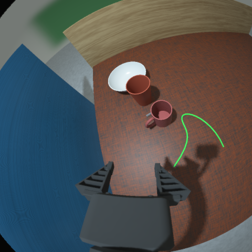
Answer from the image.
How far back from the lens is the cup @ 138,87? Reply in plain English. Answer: 41.4 centimetres, roughly.
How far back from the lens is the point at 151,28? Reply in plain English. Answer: 47.3 centimetres, roughly.
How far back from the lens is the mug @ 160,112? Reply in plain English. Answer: 40.1 centimetres, roughly.
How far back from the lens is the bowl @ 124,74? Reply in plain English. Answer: 51.9 centimetres, roughly.
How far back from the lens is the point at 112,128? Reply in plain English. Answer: 46.1 centimetres, roughly.
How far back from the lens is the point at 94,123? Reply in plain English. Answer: 97.6 centimetres, roughly.
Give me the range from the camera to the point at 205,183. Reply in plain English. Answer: Approximately 27.0 centimetres.
